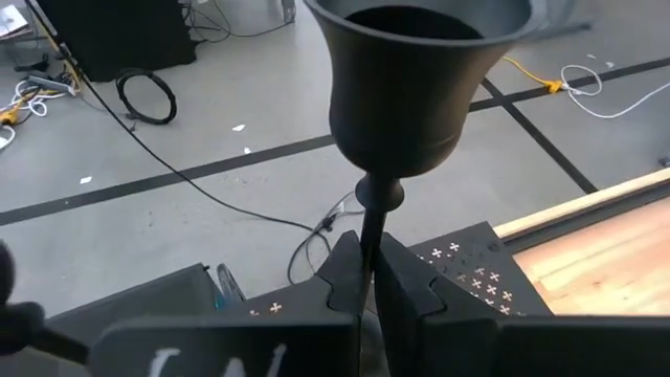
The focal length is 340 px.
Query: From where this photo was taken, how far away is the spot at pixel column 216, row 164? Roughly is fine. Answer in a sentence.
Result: The spot at pixel column 216, row 164 lies at roughly 1.6 m from the camera.
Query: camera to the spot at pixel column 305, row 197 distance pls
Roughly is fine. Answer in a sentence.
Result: The spot at pixel column 305, row 197 has a depth from the camera of 1.5 m.
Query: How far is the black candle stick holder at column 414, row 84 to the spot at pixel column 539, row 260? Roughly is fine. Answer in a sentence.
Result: Taking depth into account, the black candle stick holder at column 414, row 84 and the spot at pixel column 539, row 260 are 0.4 m apart.
